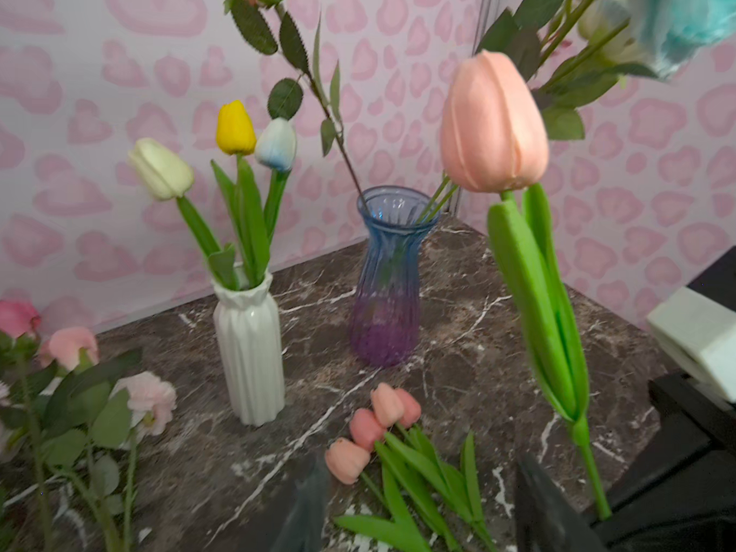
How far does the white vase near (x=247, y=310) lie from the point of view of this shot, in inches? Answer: 13.7
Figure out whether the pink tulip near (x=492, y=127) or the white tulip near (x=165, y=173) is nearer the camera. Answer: pink tulip
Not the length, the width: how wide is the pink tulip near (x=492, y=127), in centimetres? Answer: 3.3
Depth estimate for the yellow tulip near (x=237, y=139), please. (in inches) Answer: 12.6
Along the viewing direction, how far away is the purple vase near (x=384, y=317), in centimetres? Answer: 47.8
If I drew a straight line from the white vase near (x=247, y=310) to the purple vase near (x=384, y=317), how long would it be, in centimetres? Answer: 17.7
